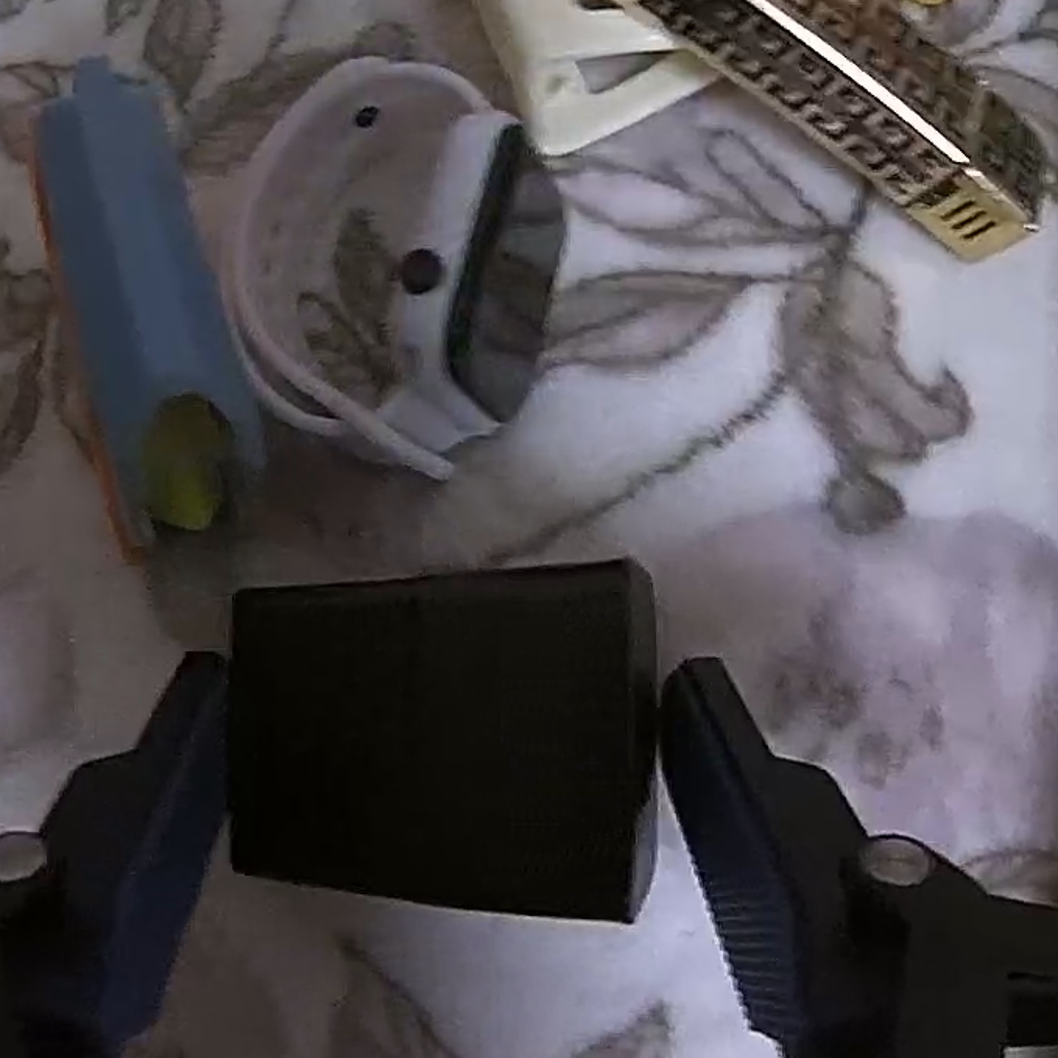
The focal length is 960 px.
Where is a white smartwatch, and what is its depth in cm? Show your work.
Location: (404, 142)
Edge pixels: (234, 225), (551, 299)
Size in pixels = √((551 - 234)² + (299 - 225)²) = 326 px
Physical size ≈ 4.8 cm
Distance = focal length × physical size / size in pixels = 960 × 4.8 / 326 = 14.1 cm
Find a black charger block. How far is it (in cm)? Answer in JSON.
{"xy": [438, 740], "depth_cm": 10.5}
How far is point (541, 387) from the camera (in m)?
0.140
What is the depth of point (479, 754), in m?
0.103
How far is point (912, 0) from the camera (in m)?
0.142
